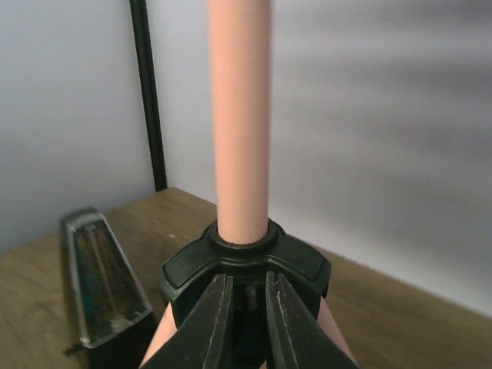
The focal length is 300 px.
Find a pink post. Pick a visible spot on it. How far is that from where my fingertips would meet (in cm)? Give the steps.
Where the fingertips would meet: pixel (249, 292), depth: about 9.5 cm
Pink post: pixel (240, 22), depth: about 8.6 cm
Ahead = object depth - fingertip depth = 8.6 - 9.5 = -0.9 cm
Right of the fingertips: about -0.3 cm
Down from the fingertips: about -8.1 cm
Total distance = sqrt(ahead^2 + right^2 + down^2) = sqrt((-0.9)^2 + (-0.3)^2 + (-8.1)^2) = 8.2 cm
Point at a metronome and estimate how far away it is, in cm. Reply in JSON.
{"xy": [110, 315], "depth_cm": 34.3}
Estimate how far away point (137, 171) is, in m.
0.855
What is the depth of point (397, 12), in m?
0.397
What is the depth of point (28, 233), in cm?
67.7
